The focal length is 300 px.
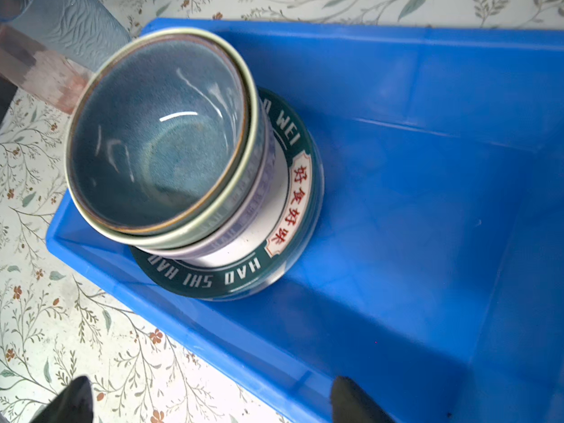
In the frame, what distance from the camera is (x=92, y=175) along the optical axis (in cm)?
21.2

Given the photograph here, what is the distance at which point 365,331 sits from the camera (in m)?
0.262

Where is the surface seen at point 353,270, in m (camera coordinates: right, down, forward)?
(0.057, 0.047, 0.278)

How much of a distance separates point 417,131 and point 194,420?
31.8cm

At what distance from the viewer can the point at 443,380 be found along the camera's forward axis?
245 millimetres

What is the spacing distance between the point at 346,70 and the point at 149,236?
19.6 cm

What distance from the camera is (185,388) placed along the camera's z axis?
28.0cm

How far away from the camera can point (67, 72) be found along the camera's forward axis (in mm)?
392

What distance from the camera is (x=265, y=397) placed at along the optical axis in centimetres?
17.6

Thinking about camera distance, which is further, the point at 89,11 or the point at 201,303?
the point at 89,11

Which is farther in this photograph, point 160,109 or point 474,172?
point 474,172

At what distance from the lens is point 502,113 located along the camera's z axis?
10.03 inches

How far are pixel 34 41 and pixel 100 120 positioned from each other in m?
0.243

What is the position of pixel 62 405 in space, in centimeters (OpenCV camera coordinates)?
(-5.7, 4.7, 6.7)

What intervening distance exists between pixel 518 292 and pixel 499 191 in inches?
3.20

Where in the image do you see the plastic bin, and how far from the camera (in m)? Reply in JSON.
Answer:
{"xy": [452, 191], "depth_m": 0.282}

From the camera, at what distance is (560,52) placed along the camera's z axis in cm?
20.5

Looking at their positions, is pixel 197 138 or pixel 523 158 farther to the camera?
pixel 523 158
